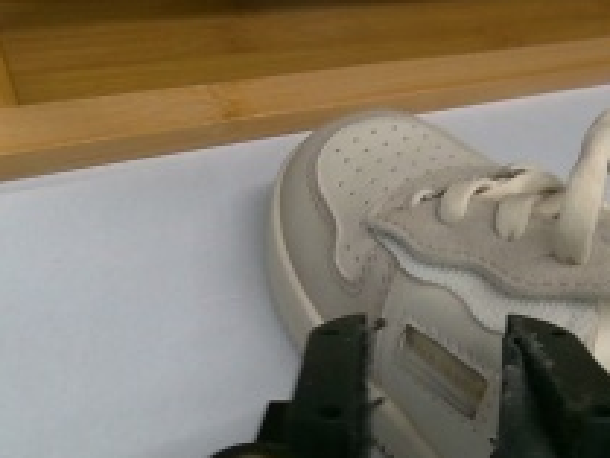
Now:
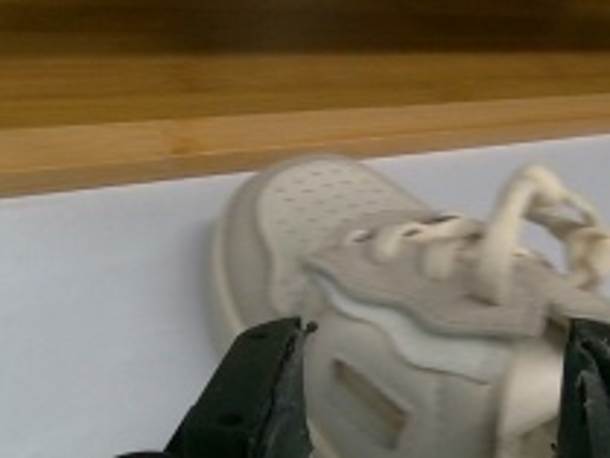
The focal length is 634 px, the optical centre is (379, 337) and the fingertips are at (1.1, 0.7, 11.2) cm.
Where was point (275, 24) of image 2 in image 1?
out of view
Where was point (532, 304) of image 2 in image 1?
out of view
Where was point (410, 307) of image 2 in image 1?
[484, 269]
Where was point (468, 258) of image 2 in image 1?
[544, 214]
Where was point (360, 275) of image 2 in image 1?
[429, 237]
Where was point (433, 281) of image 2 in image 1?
[508, 240]
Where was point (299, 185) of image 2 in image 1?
[356, 144]
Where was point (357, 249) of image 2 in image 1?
[424, 209]
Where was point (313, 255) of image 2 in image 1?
[378, 217]
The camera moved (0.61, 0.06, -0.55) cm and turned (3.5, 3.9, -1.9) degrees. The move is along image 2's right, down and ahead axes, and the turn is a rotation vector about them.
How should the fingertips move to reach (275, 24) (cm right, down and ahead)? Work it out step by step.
In image 1: out of view, so can't triangulate
Depth by eye ≈ 28.4 cm
Right of the camera = (x - centre x) * depth / focal length = (275 - 379) * 28.4 / 634 = -4.7 cm
Down from the camera = (y - centre y) * depth / focal length = (24 - 337) * 28.4 / 634 = -14.0 cm
Offset = (right, down, depth) - fingertips = (-4.7, -14.0, 28.4) - (1.1, 0.7, 11.2) = (-5.8, -14.7, 17.2) cm
Between the fingers? no
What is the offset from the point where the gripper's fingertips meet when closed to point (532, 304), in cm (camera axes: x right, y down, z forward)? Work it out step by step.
In image 1: out of view, so can't triangulate
Depth by eye ≈ 11.4 cm
Right of the camera = (x - centre x) * depth / focal length = (532 - 379) * 11.4 / 634 = 2.8 cm
Down from the camera = (y - centre y) * depth / focal length = (304 - 337) * 11.4 / 634 = -0.6 cm
Offset = (right, down, depth) - fingertips = (2.8, -0.6, 11.4) - (1.1, 0.7, 11.2) = (1.7, -1.3, 0.2) cm
Between the fingers? maybe
